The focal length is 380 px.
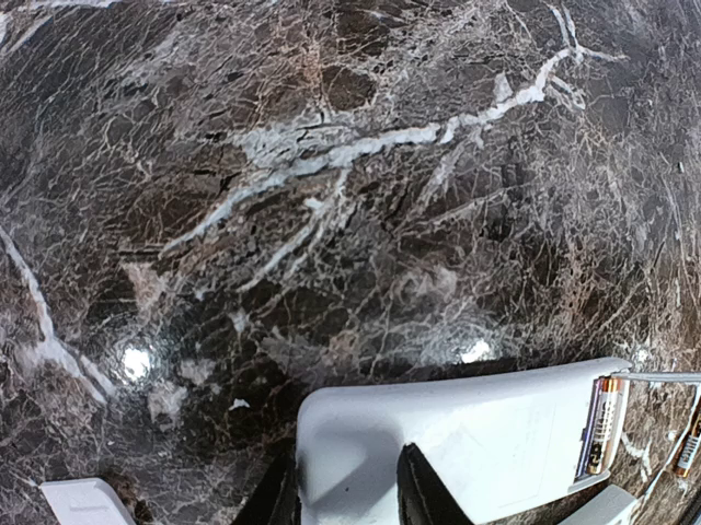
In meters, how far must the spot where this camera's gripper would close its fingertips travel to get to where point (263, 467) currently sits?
0.03

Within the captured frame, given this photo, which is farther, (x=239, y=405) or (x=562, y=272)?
(x=562, y=272)

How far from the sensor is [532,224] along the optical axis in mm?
122

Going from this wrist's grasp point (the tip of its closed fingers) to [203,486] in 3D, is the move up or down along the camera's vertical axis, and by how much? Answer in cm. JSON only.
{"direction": "down", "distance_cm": 1.8}

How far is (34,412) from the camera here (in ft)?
0.29

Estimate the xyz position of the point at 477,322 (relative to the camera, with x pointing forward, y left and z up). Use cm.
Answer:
(11.8, -4.5, -1.9)

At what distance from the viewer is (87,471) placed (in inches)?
3.67

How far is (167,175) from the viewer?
0.10 metres

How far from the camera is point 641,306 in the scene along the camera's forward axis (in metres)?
0.14

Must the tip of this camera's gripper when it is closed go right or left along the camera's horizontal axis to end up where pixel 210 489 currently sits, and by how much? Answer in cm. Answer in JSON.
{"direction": "left", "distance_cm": 4.5}

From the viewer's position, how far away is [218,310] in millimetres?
103

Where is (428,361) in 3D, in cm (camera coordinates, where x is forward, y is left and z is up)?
(11.5, -2.8, -3.1)

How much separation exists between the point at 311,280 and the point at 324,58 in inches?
2.77

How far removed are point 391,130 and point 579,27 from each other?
0.407ft

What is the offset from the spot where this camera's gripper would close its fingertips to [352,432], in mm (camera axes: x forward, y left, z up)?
(0, 0, 9)

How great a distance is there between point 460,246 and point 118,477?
13.7 cm

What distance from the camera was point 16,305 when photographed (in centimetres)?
8.9

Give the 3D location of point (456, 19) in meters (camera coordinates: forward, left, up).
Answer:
(0.117, -0.044, 0.093)

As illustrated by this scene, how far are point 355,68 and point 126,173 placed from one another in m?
0.08

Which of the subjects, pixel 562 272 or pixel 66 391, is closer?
pixel 66 391

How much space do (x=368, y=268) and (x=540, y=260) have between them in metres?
0.07

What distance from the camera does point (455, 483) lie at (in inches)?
3.85

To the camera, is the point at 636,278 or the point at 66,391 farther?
the point at 636,278

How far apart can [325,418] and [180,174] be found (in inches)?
3.12

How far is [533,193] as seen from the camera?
0.12m
